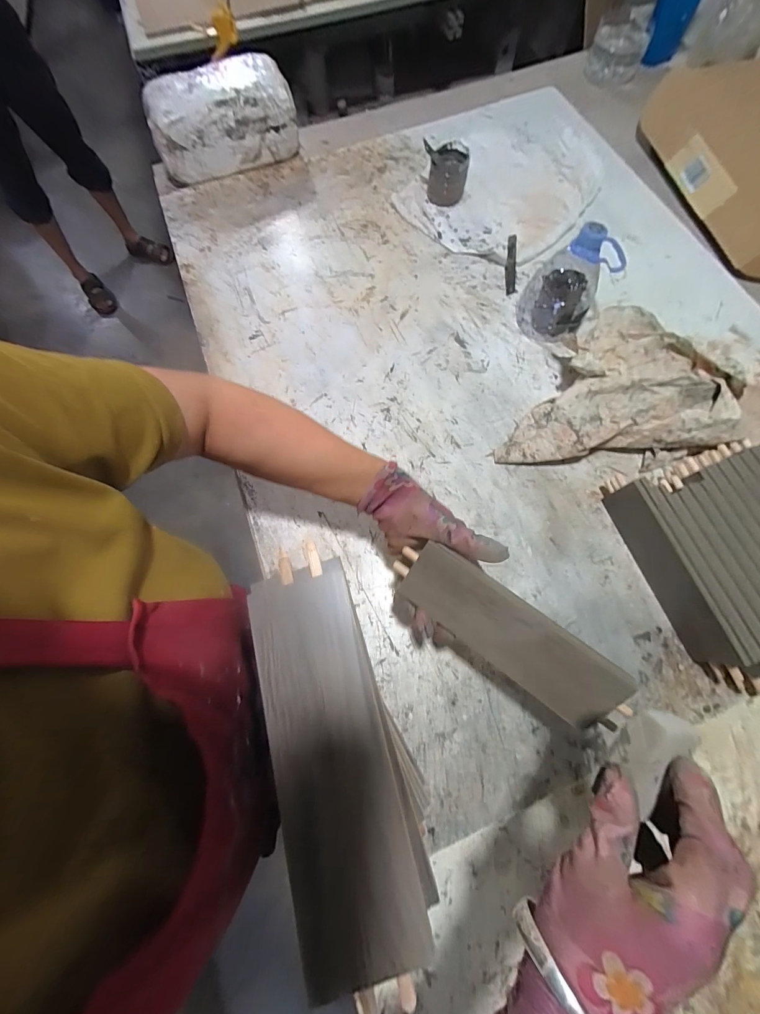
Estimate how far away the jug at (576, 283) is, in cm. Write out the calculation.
Edge pixels: (610, 236), (526, 336)
Real size: about 17.9 cm
Size in pixels = sqrt((610 - 526)^2 + (336 - 236)^2) = 131 px
Focal length: about 360 px
Depth = focal length * real size / size in pixels = 360 * 17.9 / 131 = 49.2 cm
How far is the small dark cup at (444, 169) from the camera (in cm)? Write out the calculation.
Edge pixels: (447, 142), (447, 207)
Real size: about 11.3 cm
Size in pixels = 207 - 142 = 65 px
Depth = focal length * real size / size in pixels = 360 * 11.3 / 65 = 62.6 cm
